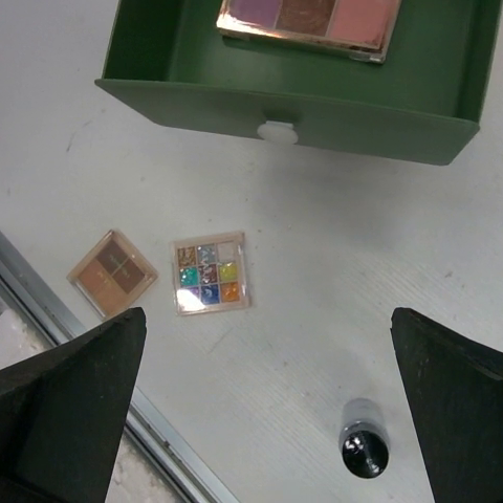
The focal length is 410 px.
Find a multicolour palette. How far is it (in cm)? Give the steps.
Location: (209, 264)
Edges: (207, 237), (213, 310)
Size in the image = sqrt((213 - 207)^2 + (310 - 237)^2) = 73 px
Physical size: about 6.9 cm
Depth = focal length * physical size / size in the image = 410 * 6.9 / 73 = 38.8 cm
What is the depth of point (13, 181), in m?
0.443
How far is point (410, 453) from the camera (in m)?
0.334
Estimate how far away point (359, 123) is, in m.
0.191
